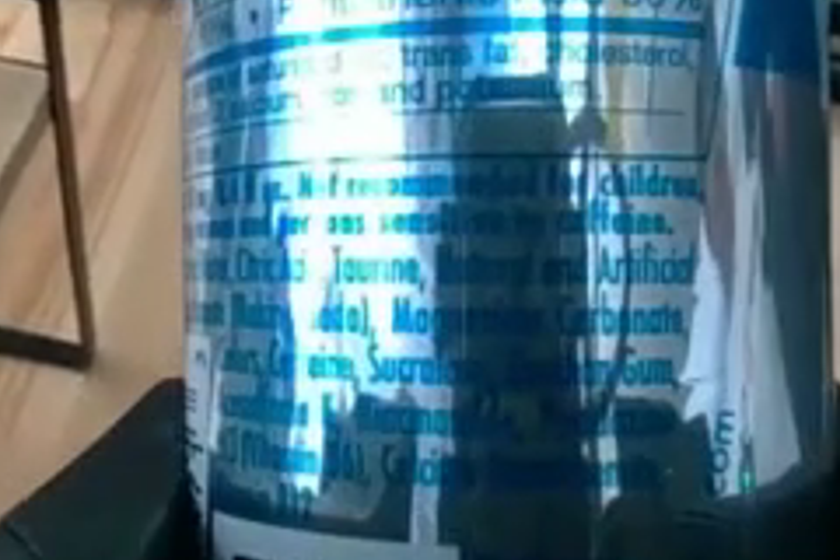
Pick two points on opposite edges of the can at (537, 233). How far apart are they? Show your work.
Physical size ≈ 4.6 cm
Edge pixels: (187, 238), (827, 229)
Apparent size = sqrt((827 - 187)^2 + (238 - 229)^2) = 640 px
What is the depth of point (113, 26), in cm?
55.6
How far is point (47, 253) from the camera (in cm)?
46.6
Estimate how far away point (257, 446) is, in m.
0.08
